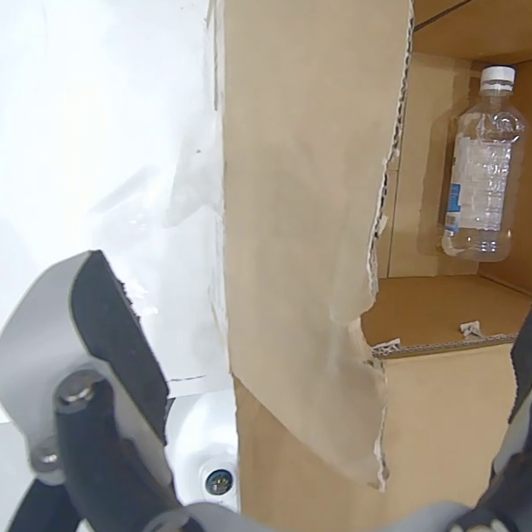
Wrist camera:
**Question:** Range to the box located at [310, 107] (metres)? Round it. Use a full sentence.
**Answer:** The box located at [310, 107] appears at a camera distance of 0.14 metres.

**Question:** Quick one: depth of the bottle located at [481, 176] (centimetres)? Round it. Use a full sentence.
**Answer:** The bottle located at [481, 176] lies at roughly 39 centimetres from the camera.

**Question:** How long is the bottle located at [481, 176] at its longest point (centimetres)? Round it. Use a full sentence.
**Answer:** The object referred to as the bottle located at [481, 176] is roughly 19 centimetres long.

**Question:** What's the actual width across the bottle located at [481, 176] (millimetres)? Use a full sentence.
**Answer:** The span of the bottle located at [481, 176] from edge to edge is 71 millimetres.

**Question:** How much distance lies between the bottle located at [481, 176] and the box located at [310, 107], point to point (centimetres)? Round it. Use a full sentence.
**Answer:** The actual distance between the bottle located at [481, 176] and the box located at [310, 107] is close to 29 centimetres.

